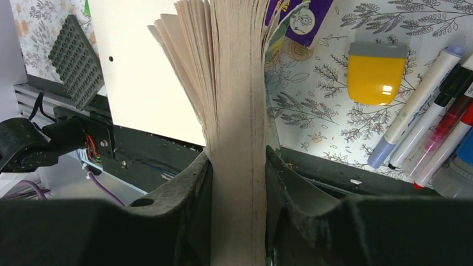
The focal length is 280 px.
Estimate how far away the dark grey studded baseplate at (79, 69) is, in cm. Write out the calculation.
Actual span ≈ 12.9 cm
Edge pixels: (59, 32), (94, 96)
Span in the image = sqrt((94 - 59)^2 + (96 - 32)^2) = 73 px
Distance = focal length * actual span / span in the image = 280 * 12.9 / 73 = 49.5 cm
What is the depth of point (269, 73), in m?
0.305
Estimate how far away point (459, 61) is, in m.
0.212
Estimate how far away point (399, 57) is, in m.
0.216
